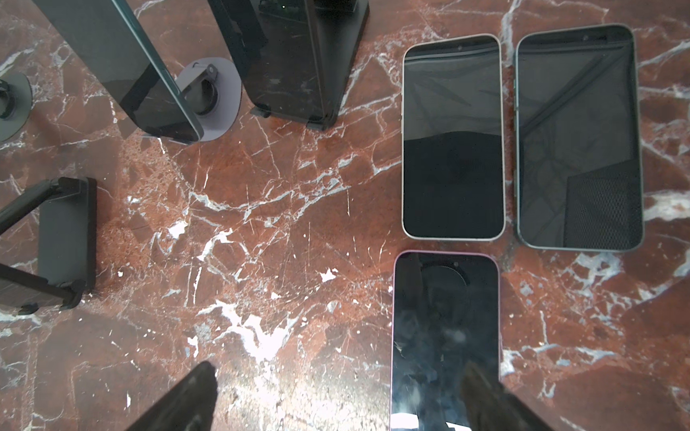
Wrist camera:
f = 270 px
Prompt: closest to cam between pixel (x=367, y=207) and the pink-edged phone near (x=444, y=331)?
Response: pink-edged phone near (x=444, y=331)

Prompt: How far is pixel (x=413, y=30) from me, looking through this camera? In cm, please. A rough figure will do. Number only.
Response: 24

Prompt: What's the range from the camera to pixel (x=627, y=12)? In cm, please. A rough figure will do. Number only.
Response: 21

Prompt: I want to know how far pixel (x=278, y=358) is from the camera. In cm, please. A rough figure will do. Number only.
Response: 22

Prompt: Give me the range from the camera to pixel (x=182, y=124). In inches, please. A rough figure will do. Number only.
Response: 8

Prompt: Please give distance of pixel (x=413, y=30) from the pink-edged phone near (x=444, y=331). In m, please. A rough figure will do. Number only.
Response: 0.23

